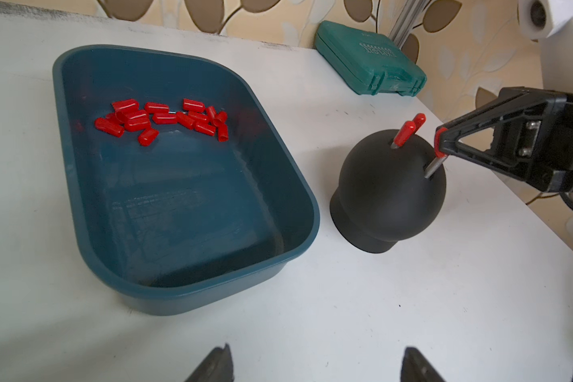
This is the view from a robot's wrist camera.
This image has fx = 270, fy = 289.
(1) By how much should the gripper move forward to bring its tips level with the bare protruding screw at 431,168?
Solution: 20.0 cm
